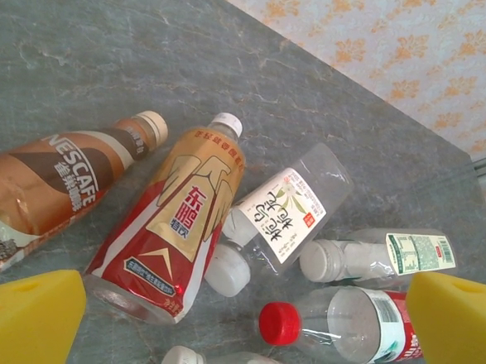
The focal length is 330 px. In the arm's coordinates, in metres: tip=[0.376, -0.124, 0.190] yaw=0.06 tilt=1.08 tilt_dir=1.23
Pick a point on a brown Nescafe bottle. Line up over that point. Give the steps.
Brown Nescafe bottle: pixel (46, 186)
Going straight down, the gripper lands at: (97, 319)
Offset right in the picture ≈ -0.053 m
Offset up in the picture ≈ 0.064 m
Picture right, in the arm's axes = (cos(yaw), sin(yaw)) = (cos(0.06), sin(0.06)) = (0.998, 0.060)
Picture up, in the arm's axes = (-sin(yaw), cos(yaw)) = (-0.060, 0.998)
Move = offset right × picture right + offset up × picture up = -0.053 × (0.998, 0.060) + 0.064 × (-0.060, 0.998) = (-0.057, 0.061) m
Target = tip + move = (0.376, -0.124) + (-0.057, 0.061) = (0.319, -0.063) m
Distance to move = √((-0.057)² + 0.061²) = 0.083 m
Lined up to begin with (within 0.02 m)? 0.083 ≥ 0.02, so no
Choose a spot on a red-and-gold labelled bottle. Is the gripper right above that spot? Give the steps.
Red-and-gold labelled bottle: pixel (175, 215)
Going straight down, the gripper lands at: (97, 319)
Offset right in the picture ≈ 0.023 m
Offset up in the picture ≈ 0.060 m
Picture right, in the arm's axes = (cos(yaw), sin(yaw)) = (cos(0.06), sin(0.06)) = (0.998, 0.060)
Picture up, in the arm's axes = (-sin(yaw), cos(yaw)) = (-0.060, 0.998)
Move = offset right × picture right + offset up × picture up = 0.023 × (0.998, 0.060) + 0.060 × (-0.060, 0.998) = (0.019, 0.061) m
Target = tip + move = (0.376, -0.124) + (0.019, 0.061) = (0.395, -0.063) m
Distance to move = √(0.019² + 0.061²) = 0.064 m
Lined up (within 0.02 m)? 0.064 ≥ 0.02, so no
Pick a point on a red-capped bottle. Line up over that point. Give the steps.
Red-capped bottle: pixel (345, 323)
Going straight down, the gripper lands at: (97, 319)
Offset right in the picture ≈ 0.192 m
Offset up in the picture ≈ 0.000 m
Picture right, in the arm's axes = (cos(yaw), sin(yaw)) = (cos(0.06), sin(0.06)) = (0.998, 0.060)
Picture up, in the arm's axes = (-sin(yaw), cos(yaw)) = (-0.060, 0.998)
Move = offset right × picture right + offset up × picture up = 0.192 × (0.998, 0.060) + 0.000 × (-0.060, 0.998) = (0.192, 0.012) m
Target = tip + move = (0.376, -0.124) + (0.192, 0.012) = (0.568, -0.112) m
Distance to move = √(0.192² + 0.012²) = 0.192 m
Lined up to begin with (within 0.02 m)? 0.192 ≥ 0.02, so no
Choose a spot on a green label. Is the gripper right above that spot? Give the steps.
Green label: pixel (393, 257)
Going straight down, the gripper lands at: (97, 319)
Offset right in the picture ≈ 0.260 m
Offset up in the picture ≈ 0.061 m
Picture right, in the arm's axes = (cos(yaw), sin(yaw)) = (cos(0.06), sin(0.06)) = (0.998, 0.060)
Picture up, in the arm's axes = (-sin(yaw), cos(yaw)) = (-0.060, 0.998)
Move = offset right × picture right + offset up × picture up = 0.260 × (0.998, 0.060) + 0.061 × (-0.060, 0.998) = (0.256, 0.076) m
Target = tip + move = (0.376, -0.124) + (0.256, 0.076) = (0.632, -0.048) m
Distance to move = √(0.256² + 0.076²) = 0.267 m
Lined up (within 0.02 m)? 0.267 ≥ 0.02, so no
